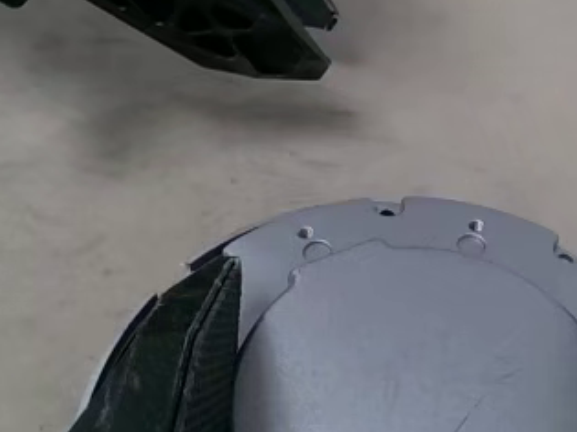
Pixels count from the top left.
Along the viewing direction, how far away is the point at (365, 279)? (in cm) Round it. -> 11 cm
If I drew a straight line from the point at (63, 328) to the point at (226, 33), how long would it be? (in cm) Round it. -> 7 cm
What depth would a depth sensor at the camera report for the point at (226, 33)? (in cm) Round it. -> 16 cm
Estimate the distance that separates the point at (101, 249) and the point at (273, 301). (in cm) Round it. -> 7 cm
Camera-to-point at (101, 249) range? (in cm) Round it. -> 16 cm
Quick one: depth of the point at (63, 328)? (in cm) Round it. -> 15 cm
